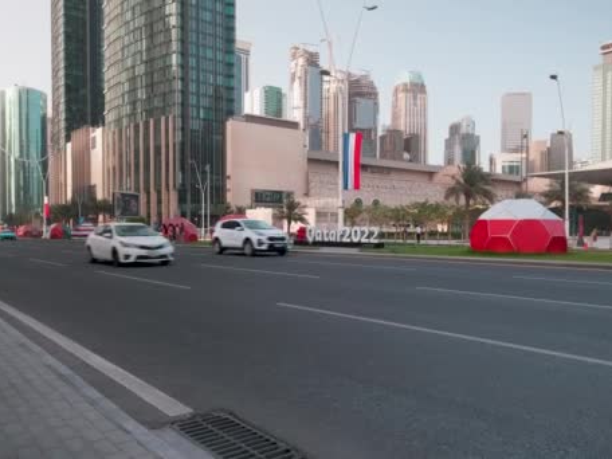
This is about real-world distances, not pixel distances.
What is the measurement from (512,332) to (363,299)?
3.27 meters

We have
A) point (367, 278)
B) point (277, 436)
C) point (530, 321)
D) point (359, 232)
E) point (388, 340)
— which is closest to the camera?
point (277, 436)

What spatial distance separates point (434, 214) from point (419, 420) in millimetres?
61833

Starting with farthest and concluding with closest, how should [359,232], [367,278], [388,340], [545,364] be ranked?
1. [359,232]
2. [367,278]
3. [388,340]
4. [545,364]

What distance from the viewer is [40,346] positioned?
250 inches

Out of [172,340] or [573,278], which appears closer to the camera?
[172,340]

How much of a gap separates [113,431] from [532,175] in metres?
84.1

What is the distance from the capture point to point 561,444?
11.9 feet

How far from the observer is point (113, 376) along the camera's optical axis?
17.0 ft

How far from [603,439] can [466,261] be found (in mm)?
18547

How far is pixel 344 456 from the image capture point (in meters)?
3.50

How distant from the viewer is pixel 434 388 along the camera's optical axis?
4794mm

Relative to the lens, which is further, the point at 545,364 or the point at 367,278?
the point at 367,278

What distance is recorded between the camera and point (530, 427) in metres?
3.91

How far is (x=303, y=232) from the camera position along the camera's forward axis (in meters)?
33.5

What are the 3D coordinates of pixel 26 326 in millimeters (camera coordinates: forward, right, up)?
(7629, -4004, -1394)

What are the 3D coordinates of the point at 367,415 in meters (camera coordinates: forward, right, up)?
(4.18, 0.46, -1.41)

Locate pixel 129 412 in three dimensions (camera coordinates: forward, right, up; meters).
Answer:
(4.24, -1.39, -1.44)

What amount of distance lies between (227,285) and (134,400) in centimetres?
780

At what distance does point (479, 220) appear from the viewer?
1109 inches

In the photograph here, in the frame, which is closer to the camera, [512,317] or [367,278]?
[512,317]

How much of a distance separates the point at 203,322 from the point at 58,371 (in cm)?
287

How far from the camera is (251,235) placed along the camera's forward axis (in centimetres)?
2356
